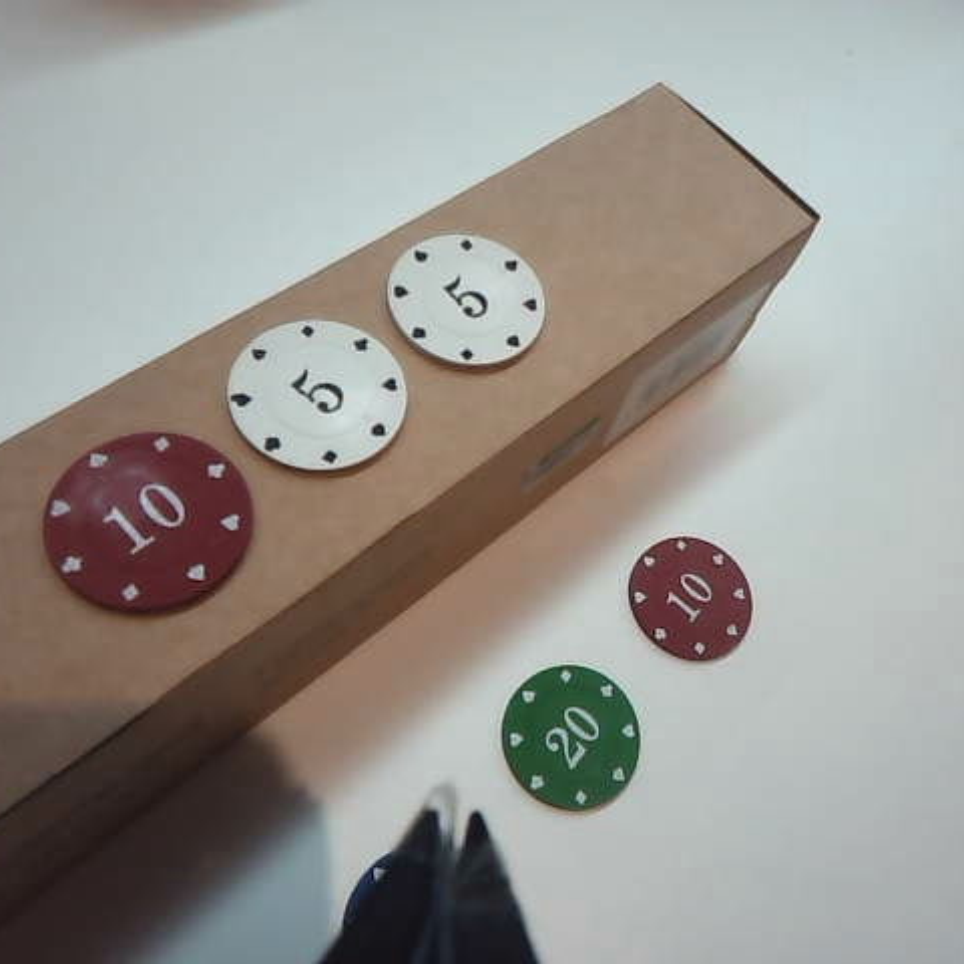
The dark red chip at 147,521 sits 18.2 cm from the camera.
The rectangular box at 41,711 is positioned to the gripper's left.
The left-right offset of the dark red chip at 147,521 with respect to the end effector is 6.9 cm left.
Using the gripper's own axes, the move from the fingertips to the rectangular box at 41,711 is 8.1 cm left, 3.7 cm down and 6.0 cm forward.
